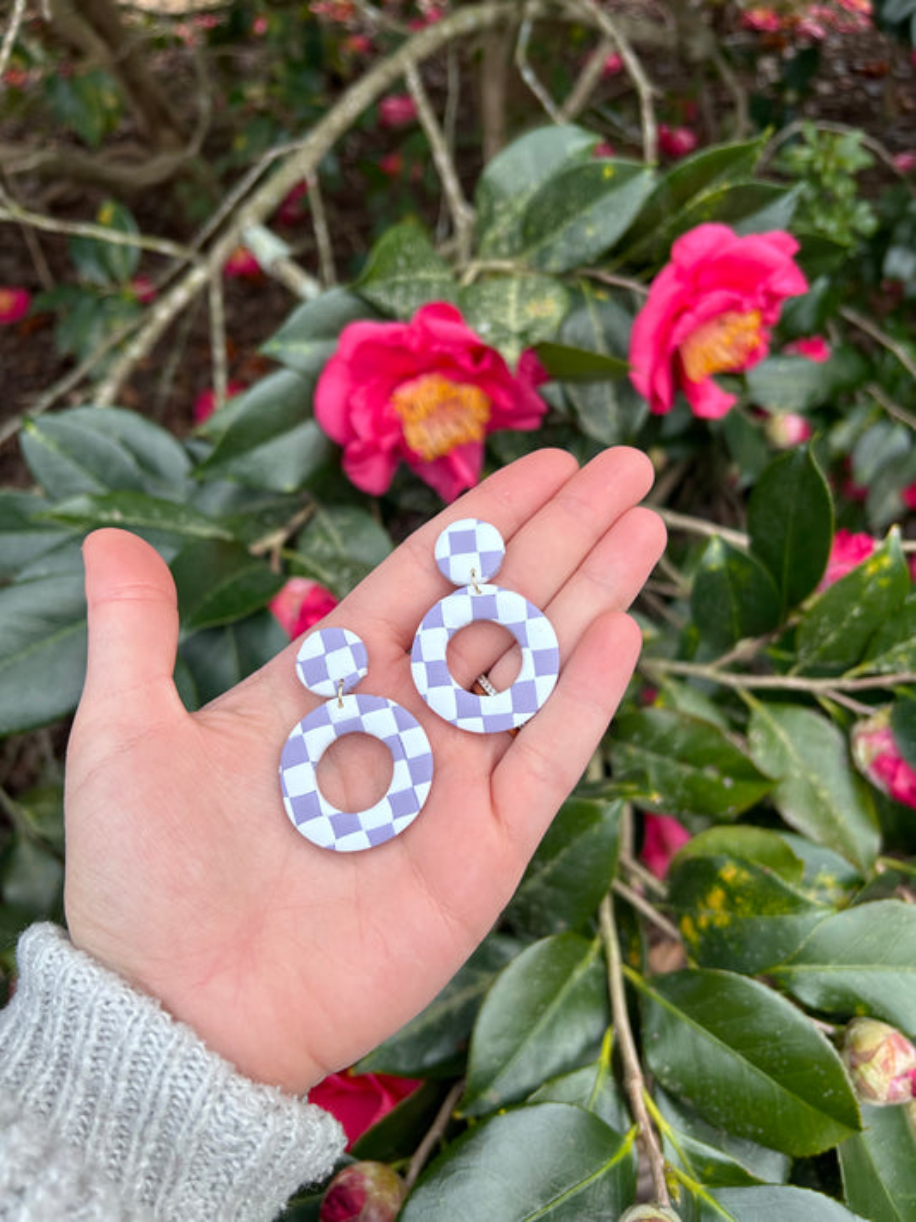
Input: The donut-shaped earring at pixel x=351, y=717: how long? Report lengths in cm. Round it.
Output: 6 cm
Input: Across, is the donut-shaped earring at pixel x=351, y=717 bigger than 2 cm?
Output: yes
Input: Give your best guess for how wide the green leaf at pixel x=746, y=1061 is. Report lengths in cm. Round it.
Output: 4 cm
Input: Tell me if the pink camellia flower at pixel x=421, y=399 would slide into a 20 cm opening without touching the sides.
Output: yes
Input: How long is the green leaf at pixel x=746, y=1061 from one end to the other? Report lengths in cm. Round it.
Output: 7 cm
